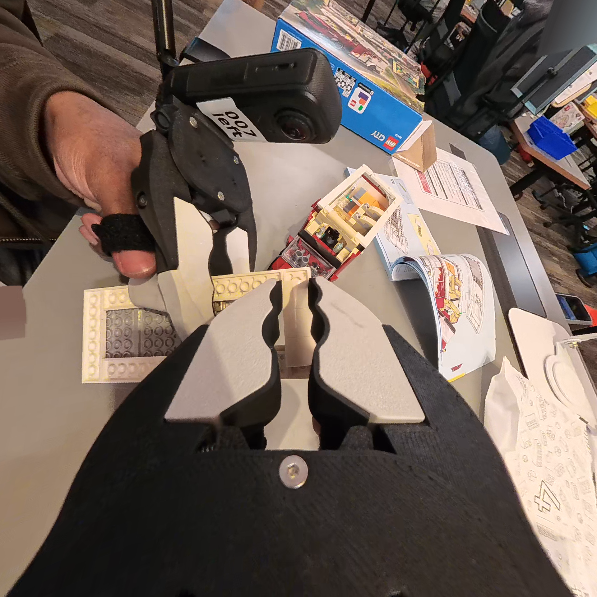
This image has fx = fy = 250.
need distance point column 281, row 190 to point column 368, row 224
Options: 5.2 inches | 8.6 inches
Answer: 5.2 inches
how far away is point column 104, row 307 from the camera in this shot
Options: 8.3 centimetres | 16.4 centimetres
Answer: 16.4 centimetres
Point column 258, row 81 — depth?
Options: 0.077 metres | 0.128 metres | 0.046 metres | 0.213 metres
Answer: 0.128 metres
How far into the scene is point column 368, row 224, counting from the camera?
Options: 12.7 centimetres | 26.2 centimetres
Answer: 26.2 centimetres
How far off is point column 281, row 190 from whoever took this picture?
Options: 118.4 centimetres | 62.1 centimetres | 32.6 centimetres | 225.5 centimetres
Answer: 32.6 centimetres
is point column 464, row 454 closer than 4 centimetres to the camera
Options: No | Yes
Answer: No
